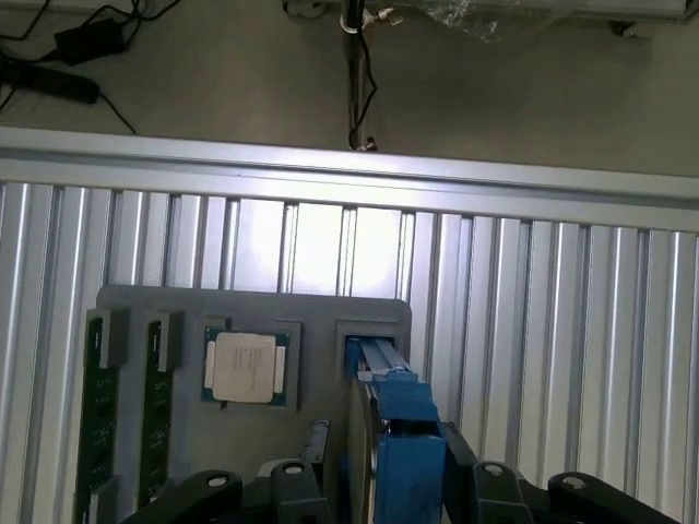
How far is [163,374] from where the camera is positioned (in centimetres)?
26.5

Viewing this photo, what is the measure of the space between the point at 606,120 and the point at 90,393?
1.335 metres

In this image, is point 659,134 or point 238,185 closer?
point 238,185

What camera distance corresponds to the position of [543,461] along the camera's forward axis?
281mm

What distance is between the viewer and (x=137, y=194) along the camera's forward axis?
288 mm

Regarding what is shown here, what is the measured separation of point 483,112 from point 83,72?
42.70 inches

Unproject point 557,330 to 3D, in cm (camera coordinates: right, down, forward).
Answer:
(14.0, 4.2, 28.6)

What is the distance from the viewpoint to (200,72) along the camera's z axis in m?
1.152

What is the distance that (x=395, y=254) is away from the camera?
0.944ft

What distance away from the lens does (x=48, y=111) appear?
1.141 meters

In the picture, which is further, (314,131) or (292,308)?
(314,131)

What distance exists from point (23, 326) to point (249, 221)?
0.167 meters

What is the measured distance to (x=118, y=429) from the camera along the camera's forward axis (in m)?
0.275

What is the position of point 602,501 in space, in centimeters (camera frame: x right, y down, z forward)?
(5.3, 4.9, 8.9)

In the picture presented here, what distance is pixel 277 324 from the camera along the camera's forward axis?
275mm

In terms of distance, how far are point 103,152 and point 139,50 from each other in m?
1.078

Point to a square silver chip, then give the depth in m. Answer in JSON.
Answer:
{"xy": [246, 366], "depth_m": 0.263}

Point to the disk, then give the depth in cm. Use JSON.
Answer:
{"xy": [399, 420], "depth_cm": 11.7}
